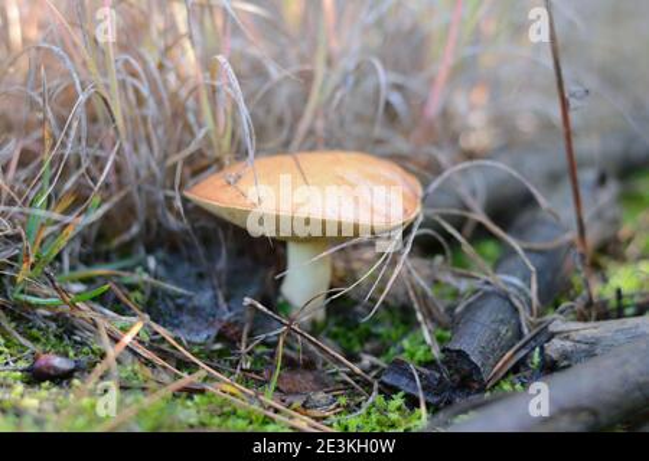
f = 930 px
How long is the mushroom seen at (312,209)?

7.8 cm

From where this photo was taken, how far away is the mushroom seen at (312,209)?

29.7 cm

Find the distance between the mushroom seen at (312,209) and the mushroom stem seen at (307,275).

5.4 cm

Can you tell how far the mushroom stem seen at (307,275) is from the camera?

34.6 cm

